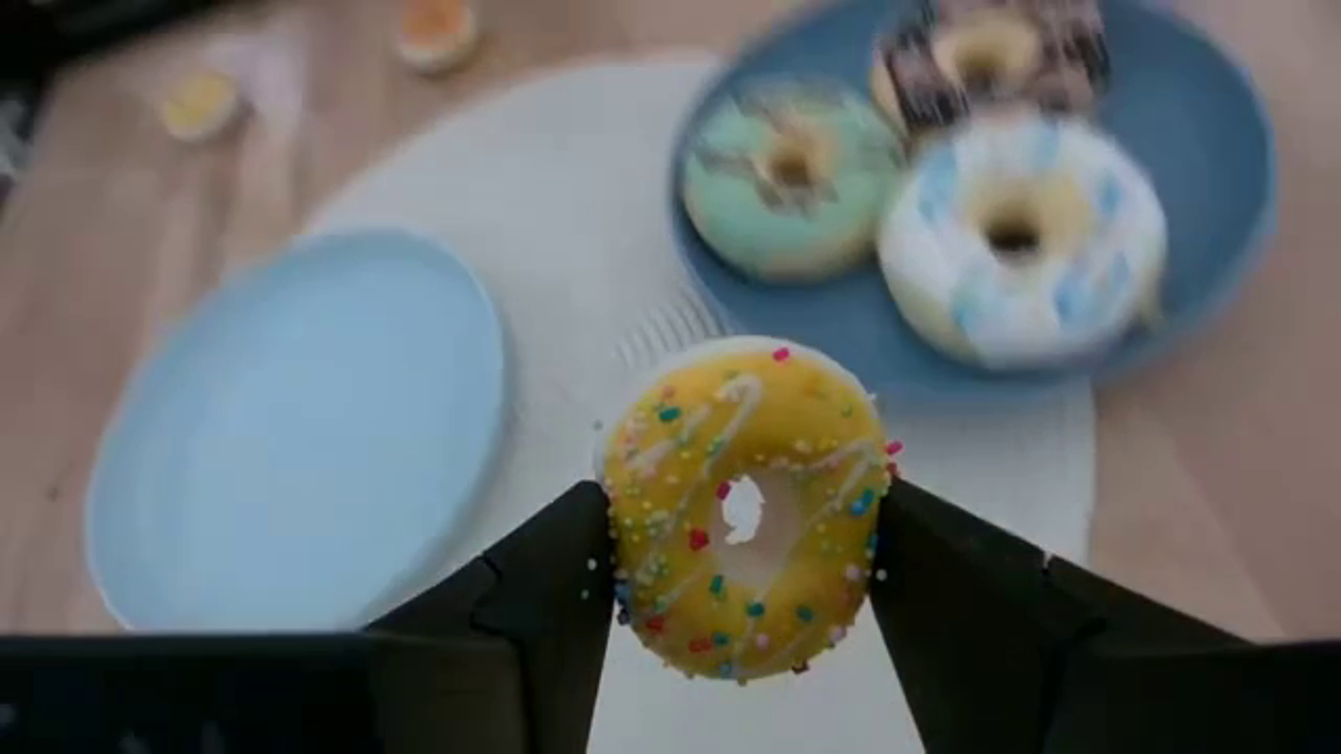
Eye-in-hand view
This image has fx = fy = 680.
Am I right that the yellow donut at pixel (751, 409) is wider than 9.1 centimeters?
No
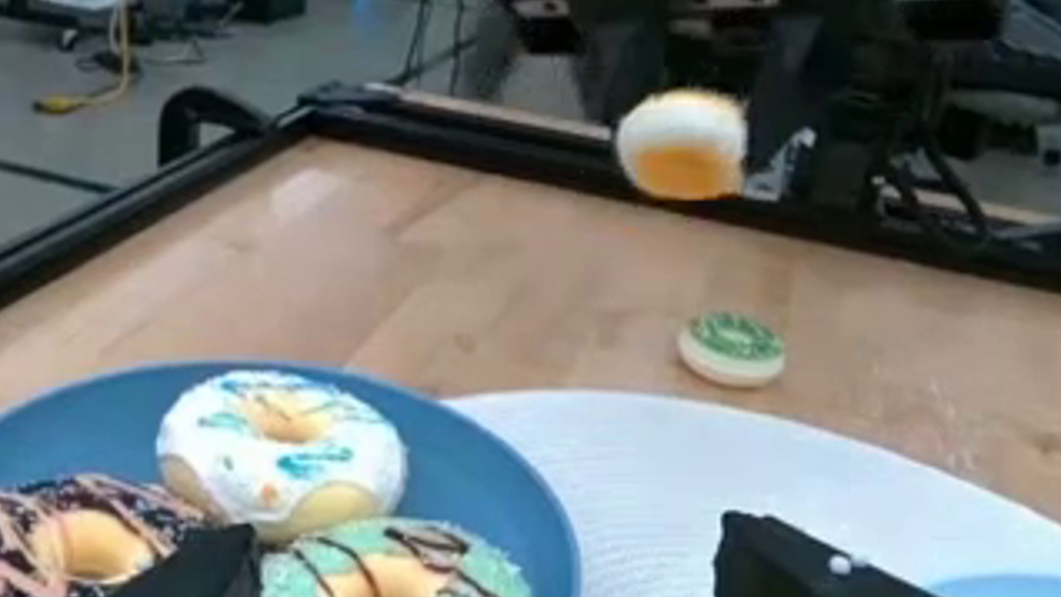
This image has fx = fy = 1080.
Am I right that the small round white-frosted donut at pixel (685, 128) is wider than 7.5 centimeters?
No
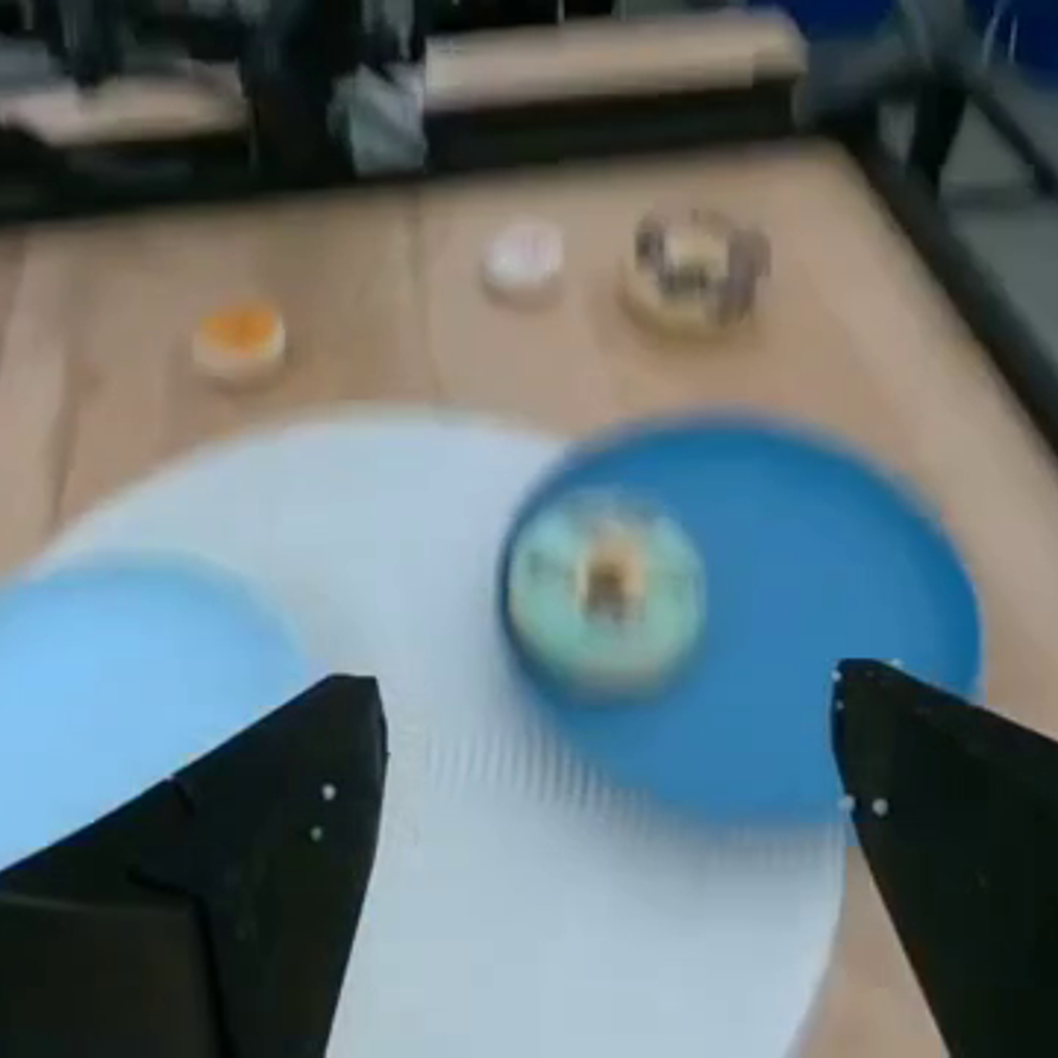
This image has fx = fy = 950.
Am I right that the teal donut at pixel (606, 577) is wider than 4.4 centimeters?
Yes
